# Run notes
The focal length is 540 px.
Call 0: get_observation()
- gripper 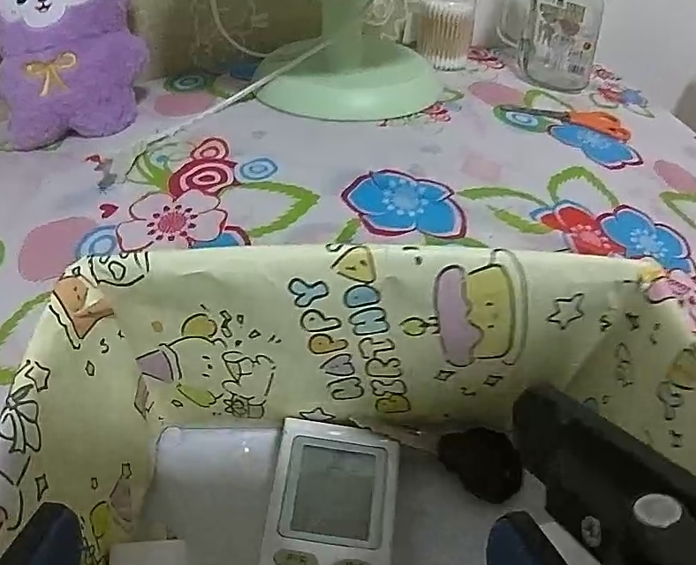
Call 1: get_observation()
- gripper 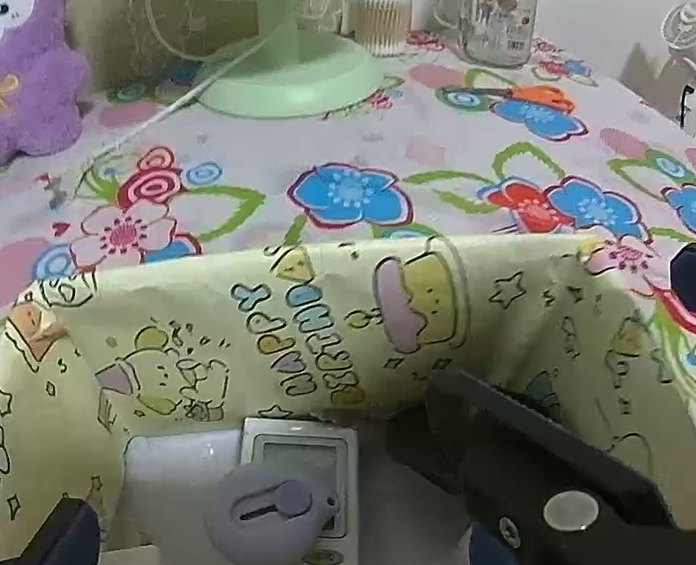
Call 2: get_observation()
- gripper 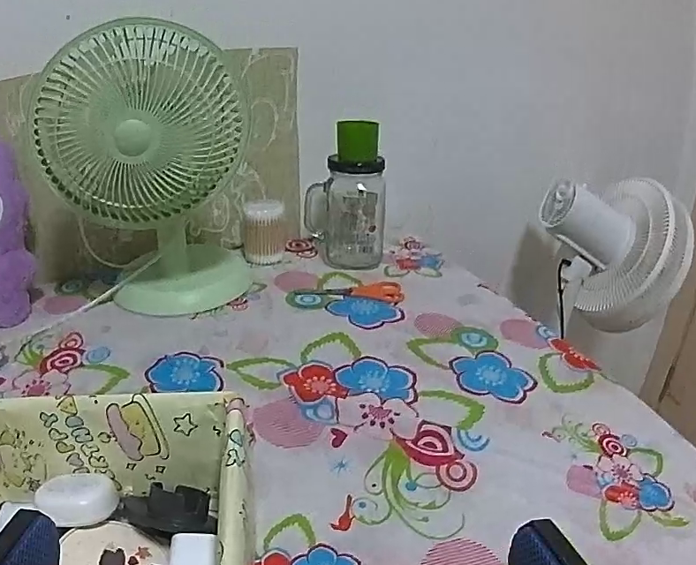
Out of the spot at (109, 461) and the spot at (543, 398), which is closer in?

The spot at (109, 461).

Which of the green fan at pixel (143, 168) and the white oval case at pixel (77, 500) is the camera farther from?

The green fan.

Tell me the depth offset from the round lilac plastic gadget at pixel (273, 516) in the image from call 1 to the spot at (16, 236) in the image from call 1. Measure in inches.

6.5in.

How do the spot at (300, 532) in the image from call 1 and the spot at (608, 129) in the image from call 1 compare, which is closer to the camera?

The spot at (300, 532) in the image from call 1.

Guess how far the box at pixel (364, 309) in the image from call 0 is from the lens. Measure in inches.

6.6in.

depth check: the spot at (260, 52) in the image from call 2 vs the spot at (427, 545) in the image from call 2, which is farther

The spot at (260, 52) in the image from call 2.

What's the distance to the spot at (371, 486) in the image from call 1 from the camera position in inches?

7.9in.

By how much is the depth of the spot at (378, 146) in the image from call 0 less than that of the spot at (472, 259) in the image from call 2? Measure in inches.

23.0in.

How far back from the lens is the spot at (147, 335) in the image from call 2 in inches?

21.2in.

